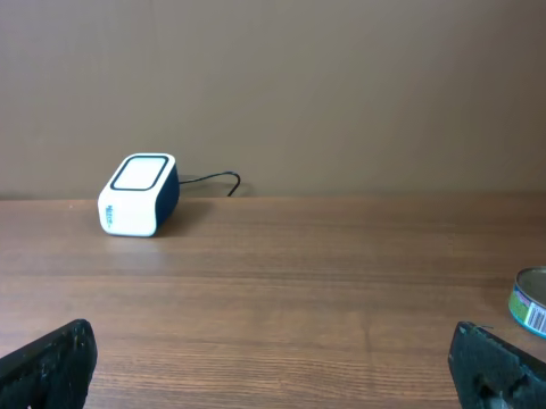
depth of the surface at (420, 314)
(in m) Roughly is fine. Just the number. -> 0.37
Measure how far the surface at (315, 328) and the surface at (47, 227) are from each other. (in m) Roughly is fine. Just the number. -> 0.46
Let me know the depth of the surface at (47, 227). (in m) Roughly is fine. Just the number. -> 0.58
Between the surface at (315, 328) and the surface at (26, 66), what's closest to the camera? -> surface at (315, 328)
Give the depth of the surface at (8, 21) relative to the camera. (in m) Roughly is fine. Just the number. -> 0.57
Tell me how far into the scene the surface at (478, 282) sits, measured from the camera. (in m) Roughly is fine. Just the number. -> 0.41
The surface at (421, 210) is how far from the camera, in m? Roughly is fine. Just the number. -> 0.57
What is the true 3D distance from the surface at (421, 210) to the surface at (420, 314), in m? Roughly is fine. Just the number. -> 0.24
